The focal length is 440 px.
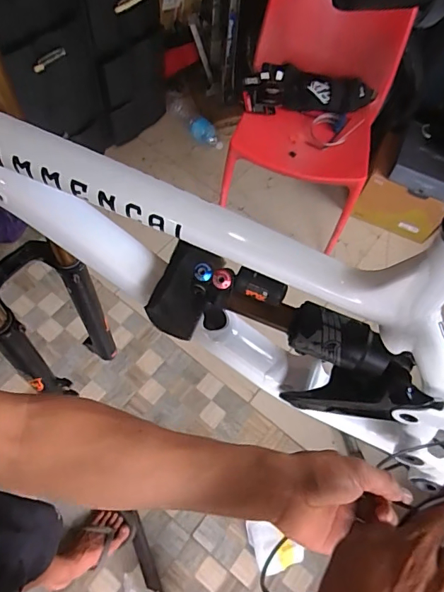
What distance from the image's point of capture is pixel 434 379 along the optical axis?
0.46 m

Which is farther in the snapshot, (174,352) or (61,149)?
(174,352)

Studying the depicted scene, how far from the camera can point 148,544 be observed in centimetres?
121.9

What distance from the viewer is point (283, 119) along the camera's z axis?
54.03 inches

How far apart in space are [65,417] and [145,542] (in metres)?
1.03

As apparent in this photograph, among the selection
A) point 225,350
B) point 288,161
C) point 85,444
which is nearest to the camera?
point 85,444

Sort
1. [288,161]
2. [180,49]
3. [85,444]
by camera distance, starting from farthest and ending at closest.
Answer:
1. [180,49]
2. [288,161]
3. [85,444]

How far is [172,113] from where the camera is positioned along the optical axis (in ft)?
6.32

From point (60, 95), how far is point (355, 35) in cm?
91.1

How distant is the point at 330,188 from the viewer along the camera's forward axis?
1635 mm

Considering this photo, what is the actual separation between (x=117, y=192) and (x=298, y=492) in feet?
1.03

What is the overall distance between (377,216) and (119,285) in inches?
55.51

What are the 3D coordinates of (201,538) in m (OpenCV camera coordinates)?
(-0.057, 0.683, 1.249)

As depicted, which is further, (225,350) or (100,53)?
(100,53)

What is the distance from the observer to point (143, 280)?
0.52m

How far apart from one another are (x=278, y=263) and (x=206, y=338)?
0.18m

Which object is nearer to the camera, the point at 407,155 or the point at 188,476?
the point at 188,476

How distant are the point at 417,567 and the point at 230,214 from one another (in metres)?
0.31

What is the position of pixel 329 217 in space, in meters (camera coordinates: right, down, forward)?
(0.411, -0.302, 1.702)

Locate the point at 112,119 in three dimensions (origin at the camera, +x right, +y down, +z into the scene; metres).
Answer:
(-0.413, -0.666, 1.676)

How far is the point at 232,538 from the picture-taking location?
124.6 cm

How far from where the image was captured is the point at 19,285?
151.1cm

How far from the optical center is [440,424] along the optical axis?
17.97 inches
